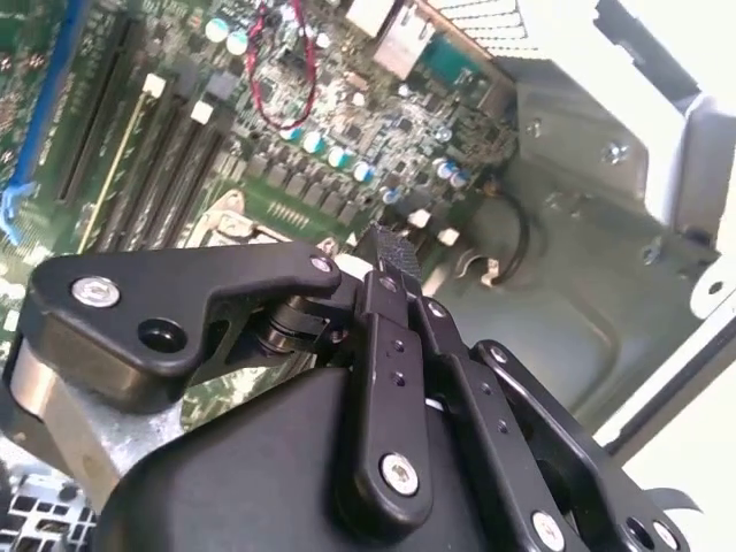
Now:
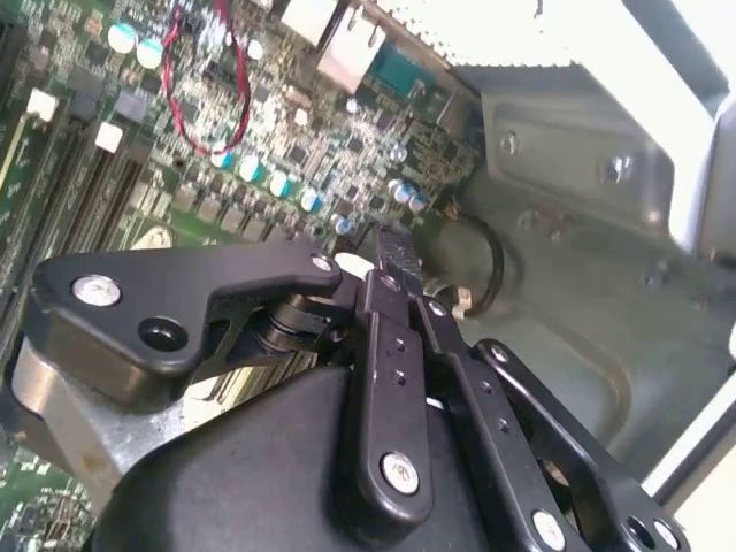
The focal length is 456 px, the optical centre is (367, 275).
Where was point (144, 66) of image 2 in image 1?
[232, 53]
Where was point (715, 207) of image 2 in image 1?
[687, 189]
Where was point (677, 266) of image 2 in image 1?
[667, 242]
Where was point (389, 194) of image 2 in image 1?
[433, 171]
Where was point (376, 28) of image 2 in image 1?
[427, 23]
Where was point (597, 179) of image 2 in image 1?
[598, 162]
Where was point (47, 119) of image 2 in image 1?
[157, 96]
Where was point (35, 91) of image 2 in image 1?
[149, 74]
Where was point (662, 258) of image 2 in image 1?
[658, 235]
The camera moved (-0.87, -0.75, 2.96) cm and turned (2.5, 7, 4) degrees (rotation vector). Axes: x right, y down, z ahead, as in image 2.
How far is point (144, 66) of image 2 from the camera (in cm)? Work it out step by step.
Match in image 1: (232, 53)
Lens distortion: small
Without the rotation = (232, 53) rotated by (-2.5, -7, -4) degrees = (157, 80)
Parallax in y = 80 - 66 = 14 px
Pixels from centre = 80 - 275 = -195 px
Depth = (focal length * move down - pixels from centre * move ahead) / parallax = (456 * (-0.75) - (-195) * 2.96) / 14 = (-342 - (-577.2)) / 14 = 235.2 / 14 = 16.8 cm
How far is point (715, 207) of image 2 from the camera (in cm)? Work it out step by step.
Match in image 1: (687, 189)
Lens distortion: small
Without the rotation = (687, 189) rotated by (-2.5, -7, -4) degrees = (603, 196)
Parallax in x = 603 - 715 = -112 px
Pixels from centre = 603 - 367 = 236 px
Depth = (focal length * move right - pixels from centre * move ahead) / parallax = (456 * (-0.87) - 236 * 2.96) / (-112) = (-396.72 - 698.56) / (-112) = -1095.28 / (-112) = 9.8 cm
